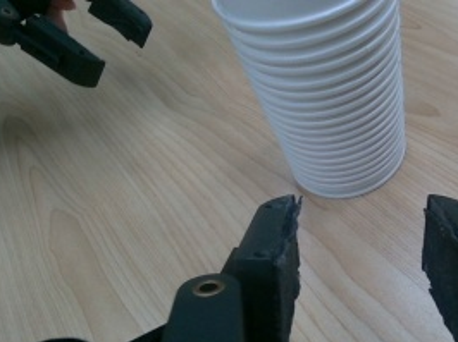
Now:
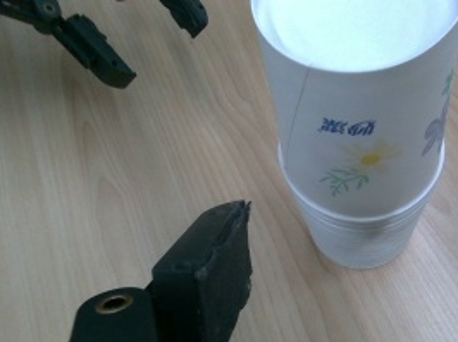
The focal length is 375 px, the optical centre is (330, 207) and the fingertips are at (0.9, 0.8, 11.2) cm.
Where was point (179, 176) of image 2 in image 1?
[139, 179]
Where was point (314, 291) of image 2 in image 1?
[316, 234]
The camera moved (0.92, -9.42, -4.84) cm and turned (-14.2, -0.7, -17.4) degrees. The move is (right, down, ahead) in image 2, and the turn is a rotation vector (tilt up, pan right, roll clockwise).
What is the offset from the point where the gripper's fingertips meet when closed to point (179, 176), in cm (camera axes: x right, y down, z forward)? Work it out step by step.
Same point in image 1: (139, 179)
Lens distortion: small
Corrected for the turn = (139, 179) rotated by (14.2, 0.7, 17.4) degrees = (164, 23)
Disparity in y = 23 - 176 = -153 px
Pixels from centre = 23 - 207 = -184 px
Depth = (focal length * move down - pixels from centre * move ahead) / disparity = (375 * (-9.42) - (-184) * (-4.84)) / (-153) = (-3532.5 - 890.56) / (-153) = -4423.06 / (-153) = 28.9 cm
Right of the camera = (x - centre x) * depth / focal length = (179 - 330) * 28.9 / 375 = -11.6 cm
Down from the camera = (y - centre y) * depth / focal length = (176 - 207) * 28.9 / 375 = -2.4 cm
Offset = (right, down, depth) - fingertips = (-11.6, -2.4, 28.9) - (0.9, 0.8, 11.2) = (-12.5, -3.2, 17.7) cm
Between the fingers? no
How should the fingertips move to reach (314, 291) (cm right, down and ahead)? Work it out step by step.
Same point in image 1: (316, 234)
Lens distortion: small
Corrected for the turn = (316, 234) rotated by (14.2, 0.7, 17.4) degrees = (327, 137)
Disparity in y = 137 - 291 = -154 px
Pixels from centre = 137 - 207 = -70 px
Depth = (focal length * move down - pixels from centre * move ahead) / disparity = (375 * (-9.42) - (-70) * (-4.84)) / (-154) = (-3532.5 - 338.8) / (-154) = -3871.3 / (-154) = 25.1 cm
Right of the camera = (x - centre x) * depth / focal length = (314 - 330) * 25.1 / 375 = -1.1 cm
Down from the camera = (y - centre y) * depth / focal length = (291 - 207) * 25.1 / 375 = 5.6 cm
Offset = (right, down, depth) - fingertips = (-1.1, 5.6, 25.1) - (0.9, 0.8, 11.2) = (-2.0, 4.8, 13.9) cm
Between the fingers? no
